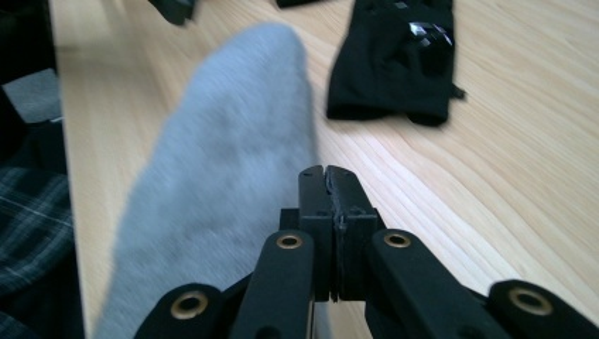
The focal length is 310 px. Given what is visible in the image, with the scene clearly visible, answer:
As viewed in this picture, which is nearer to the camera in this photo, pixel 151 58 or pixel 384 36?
pixel 384 36

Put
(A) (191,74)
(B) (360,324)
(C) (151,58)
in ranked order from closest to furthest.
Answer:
(B) (360,324) < (A) (191,74) < (C) (151,58)

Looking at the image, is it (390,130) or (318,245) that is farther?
(390,130)

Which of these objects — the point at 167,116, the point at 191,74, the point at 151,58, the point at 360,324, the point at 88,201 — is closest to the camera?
the point at 360,324

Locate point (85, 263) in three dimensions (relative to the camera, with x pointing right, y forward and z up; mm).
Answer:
(-132, 188, -58)

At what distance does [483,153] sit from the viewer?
0.208m

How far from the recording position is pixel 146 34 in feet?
1.103

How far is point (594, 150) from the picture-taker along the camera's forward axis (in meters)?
0.202

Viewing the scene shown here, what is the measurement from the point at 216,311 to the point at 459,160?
199mm

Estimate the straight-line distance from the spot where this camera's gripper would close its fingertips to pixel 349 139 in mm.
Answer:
119

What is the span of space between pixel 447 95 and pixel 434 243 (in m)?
0.113

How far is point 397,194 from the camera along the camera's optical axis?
19.7cm

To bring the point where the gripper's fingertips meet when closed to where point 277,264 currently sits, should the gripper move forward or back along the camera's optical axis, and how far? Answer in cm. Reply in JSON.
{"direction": "back", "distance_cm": 5.1}

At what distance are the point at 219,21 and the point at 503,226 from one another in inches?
12.85

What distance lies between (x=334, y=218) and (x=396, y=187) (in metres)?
0.133

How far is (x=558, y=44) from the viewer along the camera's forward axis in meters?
0.266

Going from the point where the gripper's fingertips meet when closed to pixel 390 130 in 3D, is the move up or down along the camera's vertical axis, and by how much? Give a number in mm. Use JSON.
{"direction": "up", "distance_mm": 35}

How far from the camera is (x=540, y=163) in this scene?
0.657ft

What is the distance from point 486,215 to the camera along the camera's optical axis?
0.183m

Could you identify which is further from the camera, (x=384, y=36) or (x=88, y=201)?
(x=384, y=36)

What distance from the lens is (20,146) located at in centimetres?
34.3

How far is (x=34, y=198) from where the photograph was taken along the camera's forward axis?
28.5cm

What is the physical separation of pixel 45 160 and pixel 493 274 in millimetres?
412

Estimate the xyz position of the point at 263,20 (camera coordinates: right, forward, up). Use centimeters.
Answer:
(-3.8, 33.0, 16.0)

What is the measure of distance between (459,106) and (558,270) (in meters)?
0.126

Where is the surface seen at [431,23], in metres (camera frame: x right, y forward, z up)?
(0.120, 0.277, 0.133)

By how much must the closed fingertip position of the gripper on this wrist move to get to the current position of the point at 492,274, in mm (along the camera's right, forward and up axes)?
(95, 52, -50)
